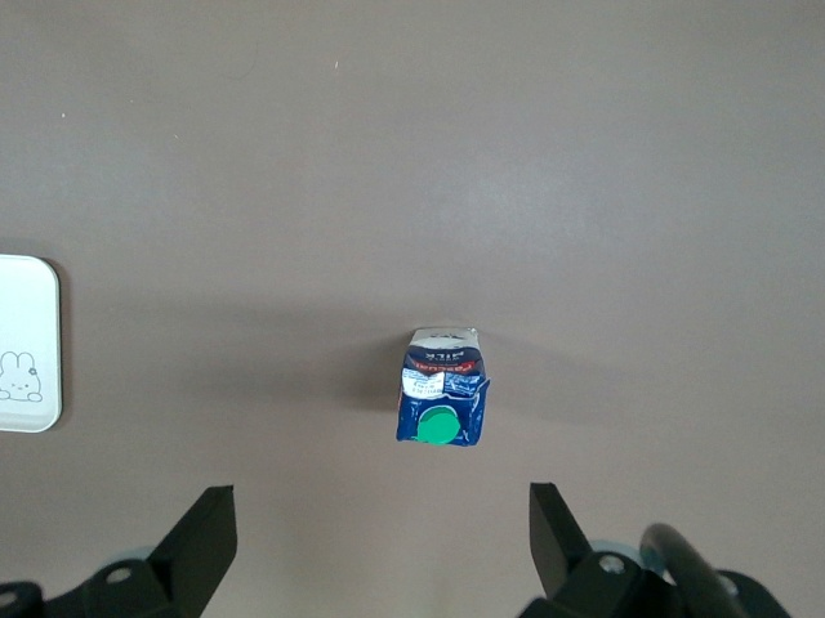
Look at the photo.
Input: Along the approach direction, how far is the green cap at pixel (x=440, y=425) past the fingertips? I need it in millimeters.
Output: 232
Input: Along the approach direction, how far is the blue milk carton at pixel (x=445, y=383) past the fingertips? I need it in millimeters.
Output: 234
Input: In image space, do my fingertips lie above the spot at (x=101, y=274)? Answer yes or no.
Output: no
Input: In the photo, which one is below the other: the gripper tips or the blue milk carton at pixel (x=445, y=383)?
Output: the gripper tips
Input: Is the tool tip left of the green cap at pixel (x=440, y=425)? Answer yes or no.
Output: yes
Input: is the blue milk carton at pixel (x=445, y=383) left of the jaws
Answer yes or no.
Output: no
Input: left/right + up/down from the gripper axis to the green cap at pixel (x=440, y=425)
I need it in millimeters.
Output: right 33, then down 60
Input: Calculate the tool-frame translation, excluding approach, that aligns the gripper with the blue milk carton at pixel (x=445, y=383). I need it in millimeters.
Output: right 37, then down 25
